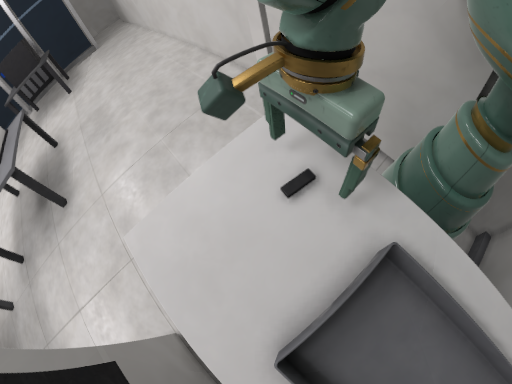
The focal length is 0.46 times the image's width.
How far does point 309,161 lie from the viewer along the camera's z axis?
0.329 m

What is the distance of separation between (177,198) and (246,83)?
241 millimetres

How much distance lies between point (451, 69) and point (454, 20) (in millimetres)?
184

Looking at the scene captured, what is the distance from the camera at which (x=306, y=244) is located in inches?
11.04

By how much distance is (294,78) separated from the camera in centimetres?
15.4

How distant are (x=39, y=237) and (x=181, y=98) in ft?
5.907

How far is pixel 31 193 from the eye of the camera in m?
1.713

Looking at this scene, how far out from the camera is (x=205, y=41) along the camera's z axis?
1.873 m

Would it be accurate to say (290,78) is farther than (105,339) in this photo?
No

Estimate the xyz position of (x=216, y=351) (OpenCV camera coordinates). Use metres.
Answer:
(-0.049, 0.198, 0.240)

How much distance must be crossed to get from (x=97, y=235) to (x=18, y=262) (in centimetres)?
122.8

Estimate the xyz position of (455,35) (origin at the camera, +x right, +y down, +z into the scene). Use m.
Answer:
(0.630, -0.494, 0.422)

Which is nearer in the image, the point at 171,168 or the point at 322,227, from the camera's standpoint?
the point at 322,227

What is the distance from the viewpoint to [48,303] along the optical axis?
1149 millimetres

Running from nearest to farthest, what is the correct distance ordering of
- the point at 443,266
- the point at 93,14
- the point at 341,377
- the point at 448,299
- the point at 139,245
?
1. the point at 448,299
2. the point at 341,377
3. the point at 443,266
4. the point at 139,245
5. the point at 93,14

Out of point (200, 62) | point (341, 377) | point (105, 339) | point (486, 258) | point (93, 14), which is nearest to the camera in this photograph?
point (341, 377)

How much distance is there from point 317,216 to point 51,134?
330.0 cm

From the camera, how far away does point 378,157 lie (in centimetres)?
120.0

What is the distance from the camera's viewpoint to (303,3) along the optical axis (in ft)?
0.308

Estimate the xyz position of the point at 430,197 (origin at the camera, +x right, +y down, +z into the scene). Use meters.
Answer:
(0.418, 0.013, 0.451)

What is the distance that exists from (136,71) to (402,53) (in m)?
2.547

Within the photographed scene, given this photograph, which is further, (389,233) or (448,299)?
(389,233)

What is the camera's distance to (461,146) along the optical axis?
0.335m
